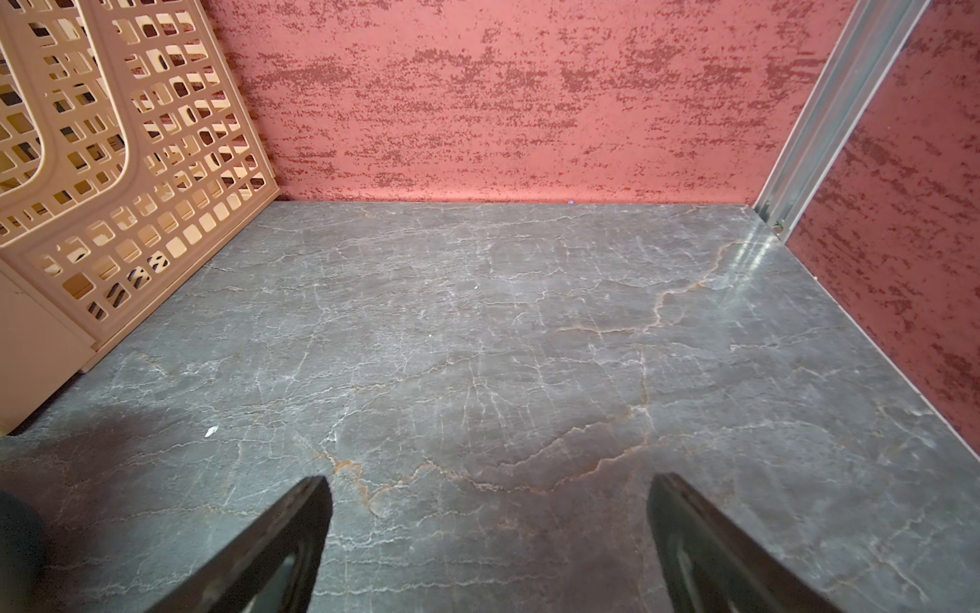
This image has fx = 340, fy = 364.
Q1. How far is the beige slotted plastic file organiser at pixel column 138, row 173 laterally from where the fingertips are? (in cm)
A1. left by 28.6

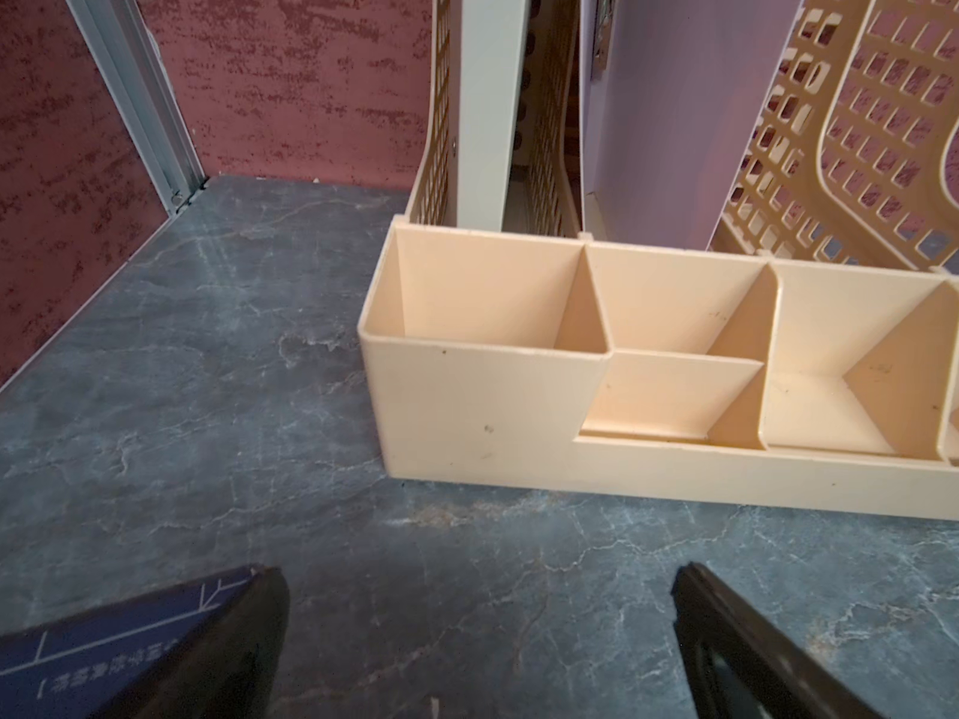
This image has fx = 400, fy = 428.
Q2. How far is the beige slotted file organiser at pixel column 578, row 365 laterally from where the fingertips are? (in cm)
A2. right by 3.2

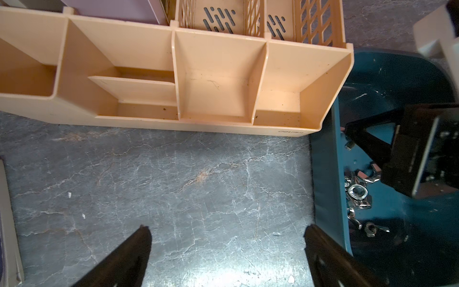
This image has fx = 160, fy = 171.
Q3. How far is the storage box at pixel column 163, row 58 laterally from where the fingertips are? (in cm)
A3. left by 6.7

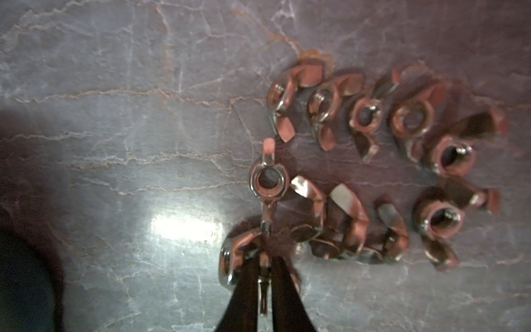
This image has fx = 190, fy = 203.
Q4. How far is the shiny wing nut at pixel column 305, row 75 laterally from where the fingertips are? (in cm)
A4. right by 1.8

